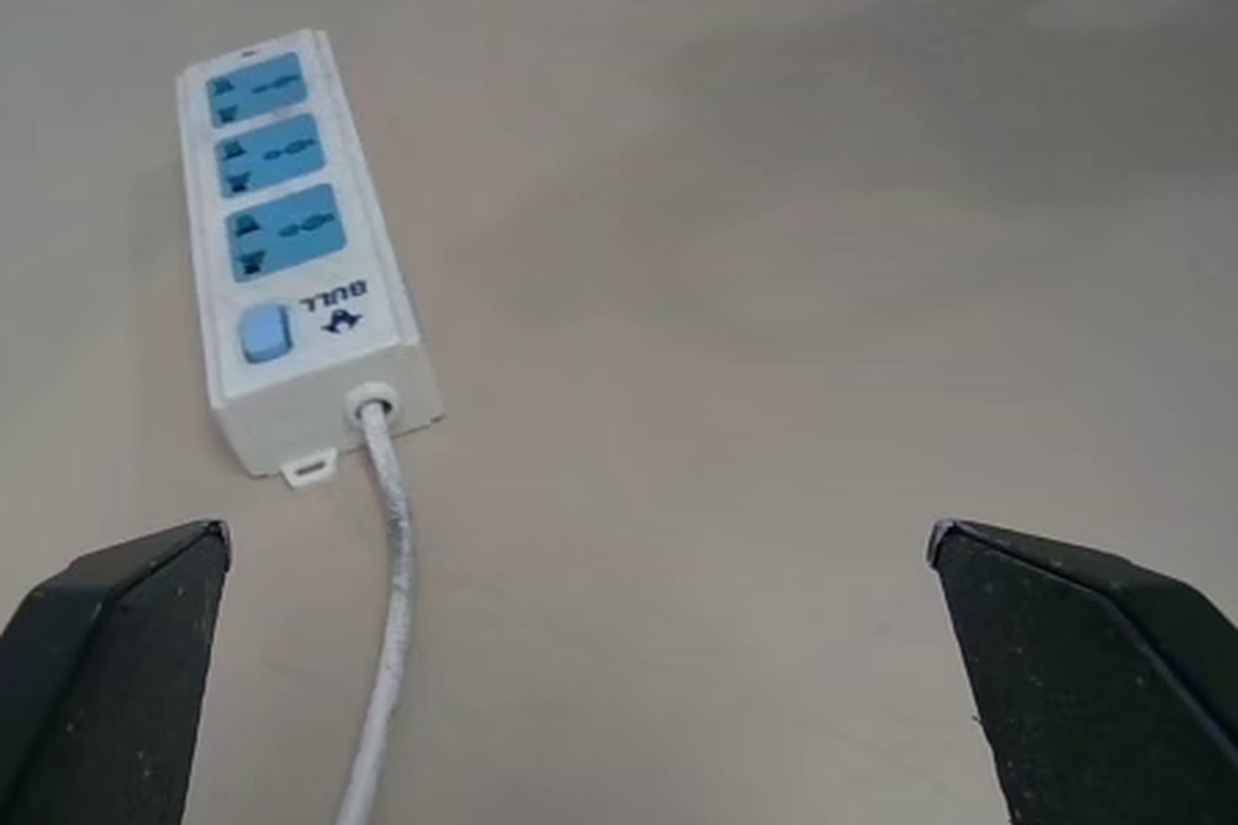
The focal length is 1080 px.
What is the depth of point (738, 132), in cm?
34.3
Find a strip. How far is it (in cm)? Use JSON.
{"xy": [288, 250], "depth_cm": 28.9}
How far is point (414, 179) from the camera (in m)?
0.364
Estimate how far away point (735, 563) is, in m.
0.251
